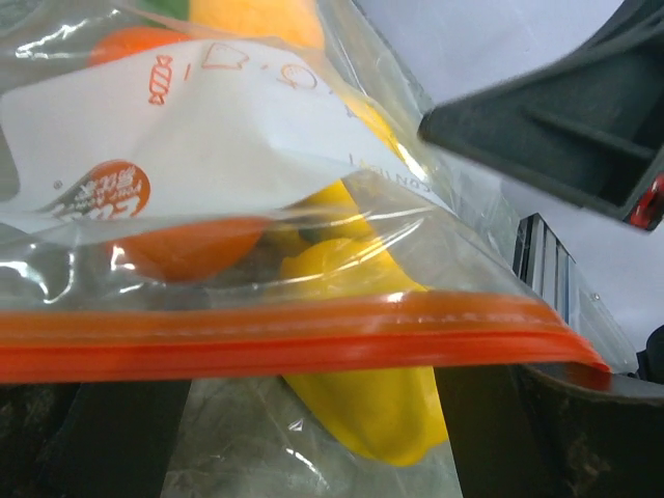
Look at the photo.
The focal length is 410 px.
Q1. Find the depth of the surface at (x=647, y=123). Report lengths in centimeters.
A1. approximately 14.4 centimeters

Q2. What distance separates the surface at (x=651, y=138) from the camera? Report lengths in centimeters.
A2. approximately 14.4 centimeters

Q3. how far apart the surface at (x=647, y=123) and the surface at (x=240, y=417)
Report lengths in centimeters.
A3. approximately 18.9 centimeters

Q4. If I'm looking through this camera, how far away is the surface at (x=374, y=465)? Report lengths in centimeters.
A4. approximately 19.7 centimeters

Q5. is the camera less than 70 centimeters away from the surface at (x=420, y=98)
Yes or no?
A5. yes

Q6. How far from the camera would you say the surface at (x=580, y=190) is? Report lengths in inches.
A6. approximately 5.9 inches

